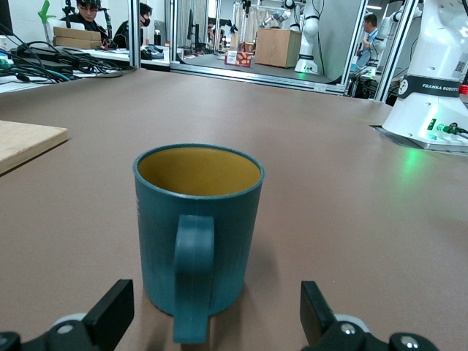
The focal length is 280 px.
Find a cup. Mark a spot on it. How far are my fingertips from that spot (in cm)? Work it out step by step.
Where the fingertips would meet: pixel (218, 285), depth ≈ 16.4 cm
Cup: pixel (199, 189), depth ≈ 22.0 cm
Ahead = object depth − fingertip depth = 22.0 − 16.4 = 5.6 cm
Right of the fingertips ≈ -1.8 cm
Down from the fingertips ≈ -5.4 cm
Distance = √(ahead² + right² + down²) = √(5.6² + (-1.8)² + (-5.4)²) = 8.0 cm
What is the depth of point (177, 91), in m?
0.926
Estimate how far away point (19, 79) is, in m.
0.805
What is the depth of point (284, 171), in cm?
43.1
